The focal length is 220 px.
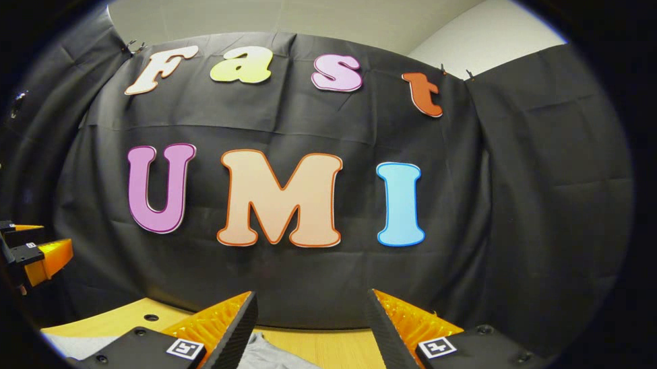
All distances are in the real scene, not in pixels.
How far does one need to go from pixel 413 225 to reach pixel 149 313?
0.984 meters

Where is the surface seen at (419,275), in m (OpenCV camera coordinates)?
(0.310, 0.334, 0.620)

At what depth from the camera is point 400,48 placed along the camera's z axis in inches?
92.38

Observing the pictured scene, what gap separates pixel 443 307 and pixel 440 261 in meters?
0.220

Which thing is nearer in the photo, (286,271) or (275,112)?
(286,271)

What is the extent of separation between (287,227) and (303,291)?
0.746ft

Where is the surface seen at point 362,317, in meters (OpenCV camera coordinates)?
(0.118, 0.480, 0.570)

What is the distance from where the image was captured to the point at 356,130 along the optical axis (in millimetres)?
744

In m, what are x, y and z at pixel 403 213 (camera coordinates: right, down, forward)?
(0.250, 0.103, 0.679)

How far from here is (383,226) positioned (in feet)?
2.156

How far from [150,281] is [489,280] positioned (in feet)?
4.238

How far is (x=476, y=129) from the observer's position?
2.908 ft

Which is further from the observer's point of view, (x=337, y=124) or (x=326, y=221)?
(x=337, y=124)

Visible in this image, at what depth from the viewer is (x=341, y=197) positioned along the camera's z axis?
665 millimetres

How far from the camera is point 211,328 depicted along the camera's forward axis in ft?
0.243

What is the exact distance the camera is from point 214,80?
635 mm

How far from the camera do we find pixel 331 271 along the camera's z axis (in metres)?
0.597

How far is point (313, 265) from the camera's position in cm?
59.6

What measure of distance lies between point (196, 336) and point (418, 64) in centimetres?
139.0

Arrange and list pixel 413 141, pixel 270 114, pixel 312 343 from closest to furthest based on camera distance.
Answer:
pixel 312 343, pixel 270 114, pixel 413 141

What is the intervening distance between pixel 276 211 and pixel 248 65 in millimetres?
652

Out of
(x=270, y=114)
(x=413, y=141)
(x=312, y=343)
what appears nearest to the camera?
(x=312, y=343)

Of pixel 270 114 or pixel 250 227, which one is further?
pixel 270 114
